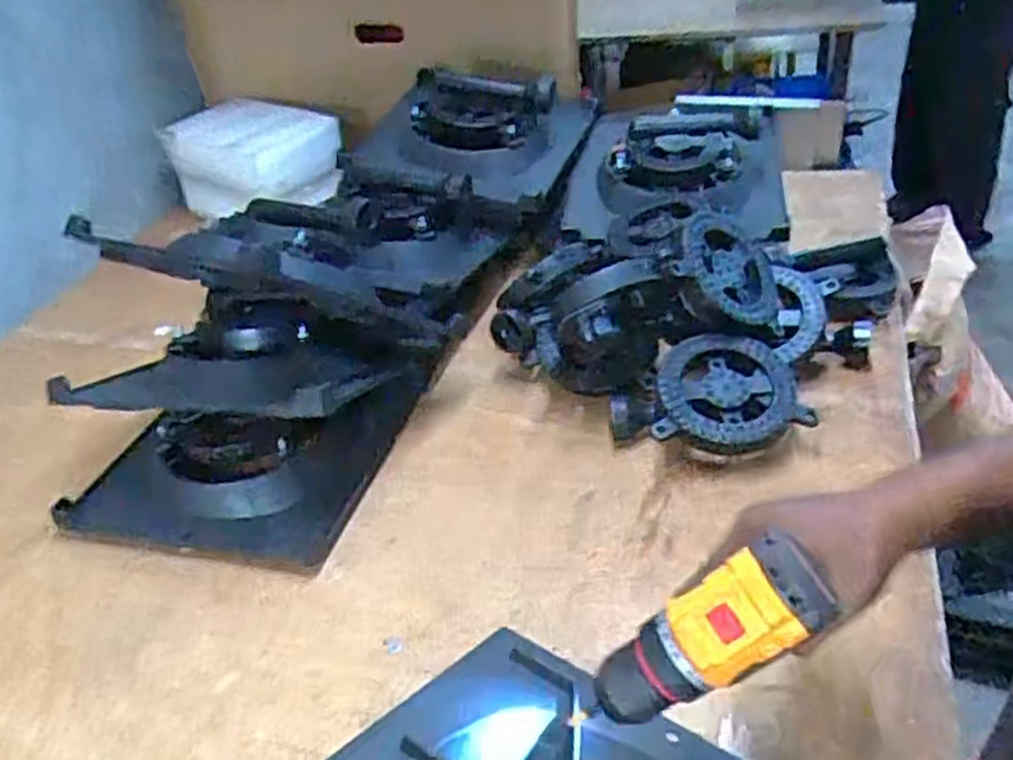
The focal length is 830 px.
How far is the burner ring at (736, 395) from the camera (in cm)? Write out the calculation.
Endpoints: (662, 411), (815, 411)
Real span ≈ 15.3 cm
Apparent span = 815 − 662 = 153 px
Depth = focal length × real span / apparent span = 830 × 15.3 / 153 = 83.0 cm
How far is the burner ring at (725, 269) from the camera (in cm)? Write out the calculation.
Endpoints: (724, 216), (725, 318)
Real span ≈ 11.2 cm
Apparent span = √((725 − 724)² + (318 − 216)²) = 102 px
Depth = focal length × real span / apparent span = 830 × 11.2 / 102 = 91.1 cm
